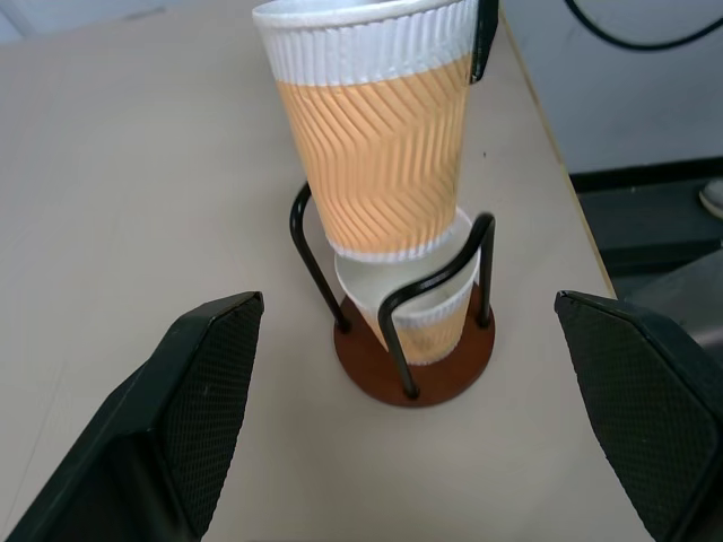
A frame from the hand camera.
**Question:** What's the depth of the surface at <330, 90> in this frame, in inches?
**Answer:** 5.2 inches.

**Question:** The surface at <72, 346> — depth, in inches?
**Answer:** 13.5 inches from the camera.

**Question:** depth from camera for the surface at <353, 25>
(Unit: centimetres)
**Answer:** Estimated at 11.7 centimetres.

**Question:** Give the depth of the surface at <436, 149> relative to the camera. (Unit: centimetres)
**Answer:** I'd estimate 14.7 centimetres.

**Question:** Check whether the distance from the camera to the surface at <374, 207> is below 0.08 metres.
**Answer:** no

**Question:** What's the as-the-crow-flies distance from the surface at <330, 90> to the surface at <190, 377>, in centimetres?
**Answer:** Straight line: 9.6 centimetres.

